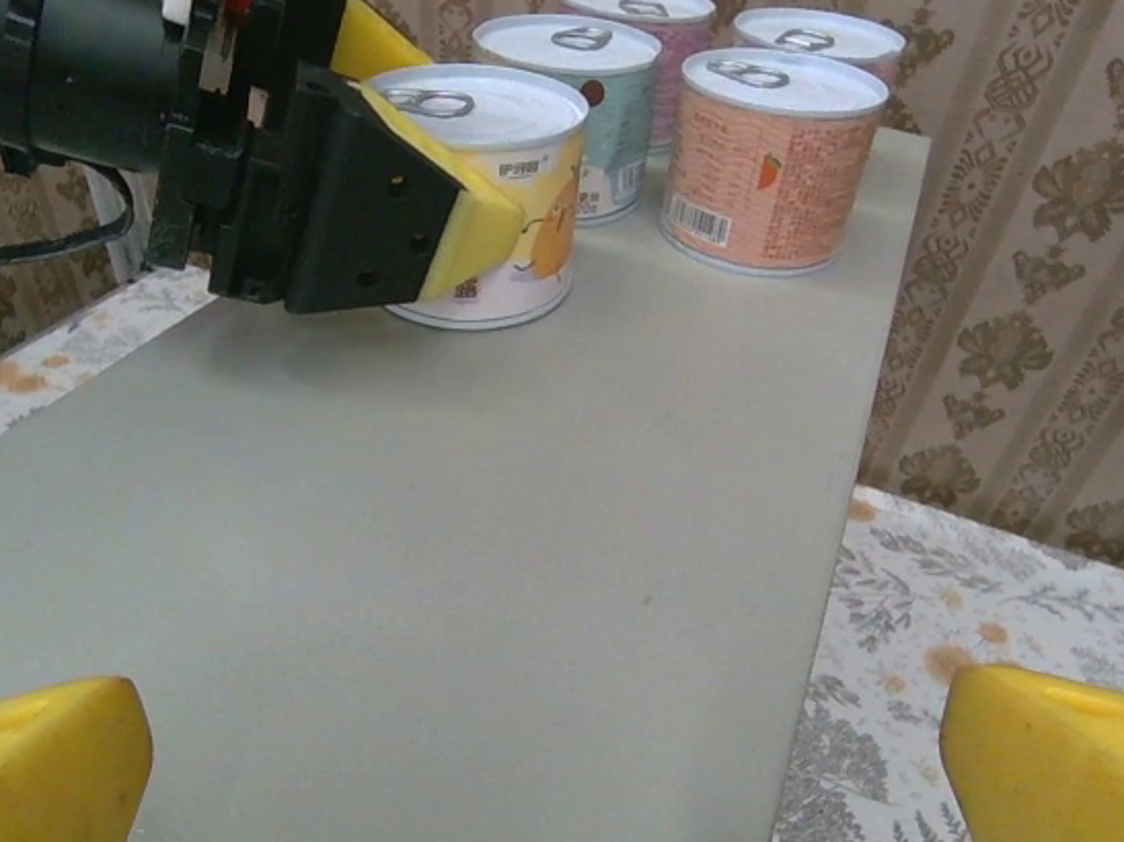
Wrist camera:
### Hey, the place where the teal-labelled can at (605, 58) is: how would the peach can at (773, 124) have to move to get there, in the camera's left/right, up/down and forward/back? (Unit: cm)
left: 5, up: 4, forward: 3

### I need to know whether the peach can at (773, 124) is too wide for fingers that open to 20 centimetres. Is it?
nope

